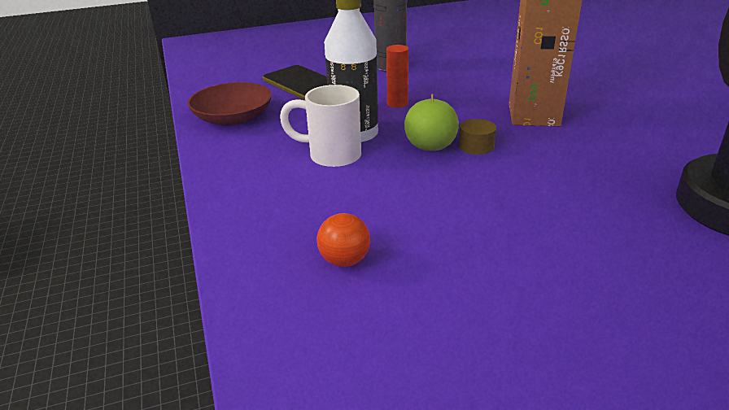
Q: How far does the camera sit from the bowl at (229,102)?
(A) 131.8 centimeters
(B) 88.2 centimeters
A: B
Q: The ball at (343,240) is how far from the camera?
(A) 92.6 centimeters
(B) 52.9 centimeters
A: B
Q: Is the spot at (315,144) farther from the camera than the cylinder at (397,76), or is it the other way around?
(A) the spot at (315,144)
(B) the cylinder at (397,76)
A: B
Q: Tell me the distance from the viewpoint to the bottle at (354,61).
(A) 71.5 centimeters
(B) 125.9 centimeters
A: A
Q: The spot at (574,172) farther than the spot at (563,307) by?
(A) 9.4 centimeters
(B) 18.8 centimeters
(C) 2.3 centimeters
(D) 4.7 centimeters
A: B
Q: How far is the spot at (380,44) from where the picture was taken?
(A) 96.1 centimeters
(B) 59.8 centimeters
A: A
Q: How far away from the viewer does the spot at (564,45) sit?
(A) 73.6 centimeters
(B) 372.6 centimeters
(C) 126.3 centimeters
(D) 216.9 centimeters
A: A
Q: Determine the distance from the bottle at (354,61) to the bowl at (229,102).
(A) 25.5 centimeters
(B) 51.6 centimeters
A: A
